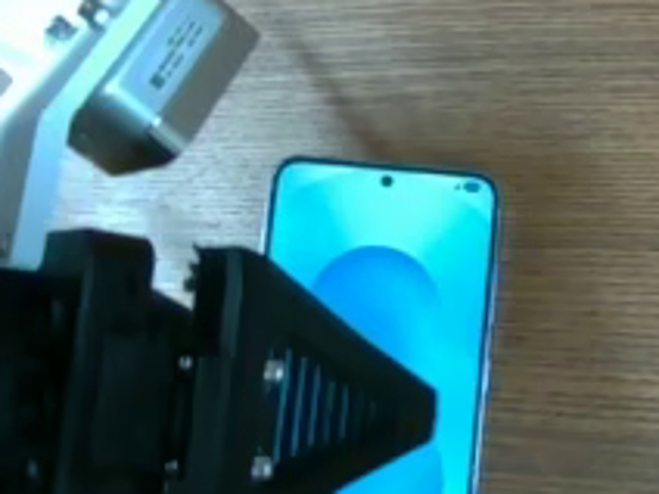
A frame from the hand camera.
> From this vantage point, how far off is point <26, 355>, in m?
0.221 m.
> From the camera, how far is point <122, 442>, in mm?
215 mm.
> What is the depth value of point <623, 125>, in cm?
30.2 cm.
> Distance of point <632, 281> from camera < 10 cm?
Nope.
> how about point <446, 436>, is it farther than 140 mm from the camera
Yep.
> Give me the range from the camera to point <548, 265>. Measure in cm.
30.5 cm.
